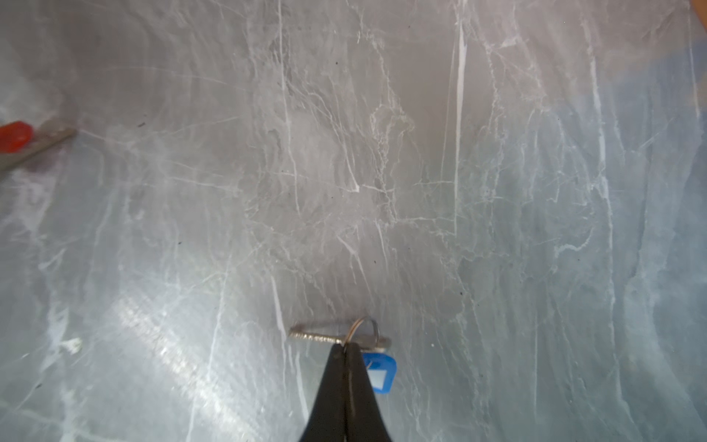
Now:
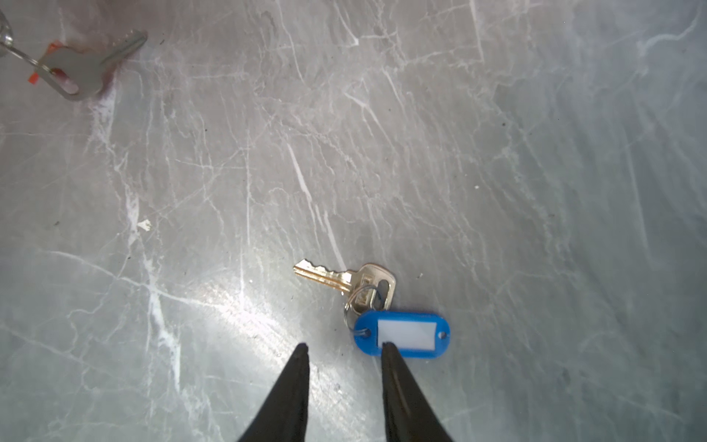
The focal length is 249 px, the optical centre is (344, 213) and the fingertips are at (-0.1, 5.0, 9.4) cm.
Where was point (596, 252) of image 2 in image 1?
[504, 408]
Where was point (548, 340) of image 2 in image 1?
out of view
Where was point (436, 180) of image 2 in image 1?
[402, 334]
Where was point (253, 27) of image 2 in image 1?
[256, 142]
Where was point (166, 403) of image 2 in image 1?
out of view
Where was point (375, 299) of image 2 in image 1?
out of view
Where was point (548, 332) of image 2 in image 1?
out of view
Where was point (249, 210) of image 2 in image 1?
[214, 342]
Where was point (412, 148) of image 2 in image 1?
[387, 302]
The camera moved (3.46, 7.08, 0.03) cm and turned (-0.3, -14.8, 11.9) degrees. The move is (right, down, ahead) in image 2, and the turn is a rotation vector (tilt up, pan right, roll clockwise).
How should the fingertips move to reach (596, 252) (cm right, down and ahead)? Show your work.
Same point in image 1: (504, 408)
Lens distortion: small, but non-square pixels can throw off triangulation
Depth ≈ 12.6 cm
Right of the camera = (x - centre x) · depth / focal length = (596 - 344) · 12.6 / 249 = 12.8 cm
Down from the camera = (y - centre y) · depth / focal length = (252 - 213) · 12.6 / 249 = 2.0 cm
From the fingertips = (right, down, depth) - fingertips = (12.8, 2.0, 12.6) - (-0.1, 5.0, 9.4) = (12.9, -3.0, 3.2) cm
Between the fingers? no
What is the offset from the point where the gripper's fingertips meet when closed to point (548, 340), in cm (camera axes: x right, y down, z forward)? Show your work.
Same point in image 1: out of view, so can't triangulate
Depth ≈ 12.4 cm
Right of the camera ≈ 10.2 cm
Down from the camera ≈ 6.0 cm
From the fingertips = (right, down, depth) - fingertips = (10.2, 6.0, 12.4) - (-0.1, 5.0, 9.4) = (10.3, 1.0, 3.0) cm
Between the fingers? no
